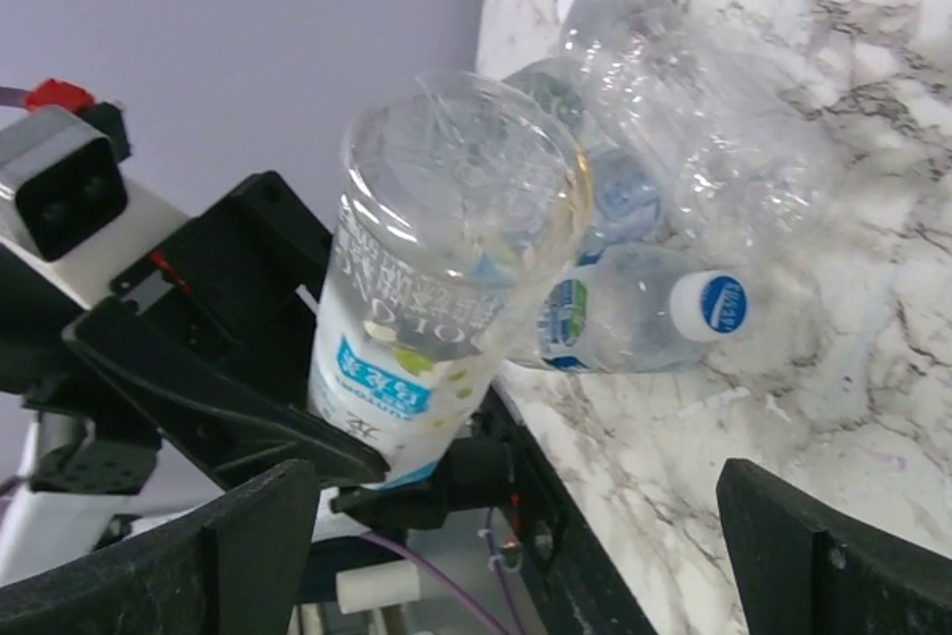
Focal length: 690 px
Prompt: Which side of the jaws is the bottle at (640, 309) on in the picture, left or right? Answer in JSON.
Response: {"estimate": "right"}

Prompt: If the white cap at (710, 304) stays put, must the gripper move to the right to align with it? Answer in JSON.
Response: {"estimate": true}

